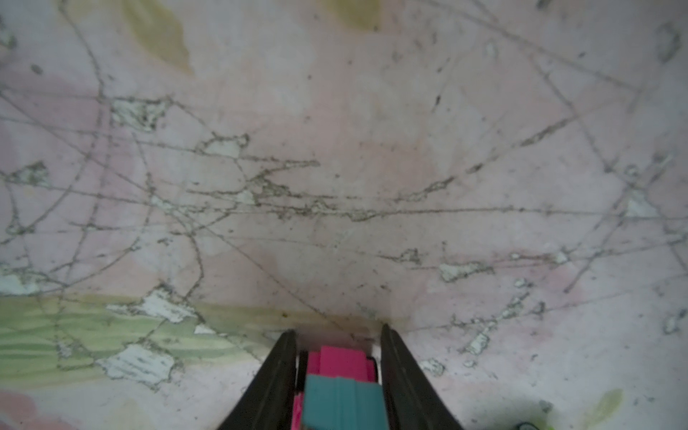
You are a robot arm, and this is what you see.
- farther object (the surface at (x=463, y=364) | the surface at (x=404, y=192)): surface at (x=463, y=364)
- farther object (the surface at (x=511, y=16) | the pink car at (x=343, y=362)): pink car at (x=343, y=362)
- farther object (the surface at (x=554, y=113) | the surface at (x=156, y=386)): surface at (x=156, y=386)
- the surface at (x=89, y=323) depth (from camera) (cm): 9
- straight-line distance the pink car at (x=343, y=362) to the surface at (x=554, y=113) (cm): 11
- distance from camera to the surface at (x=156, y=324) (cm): 9
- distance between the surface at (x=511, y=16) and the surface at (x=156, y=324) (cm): 15
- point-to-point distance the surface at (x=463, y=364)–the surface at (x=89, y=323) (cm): 15
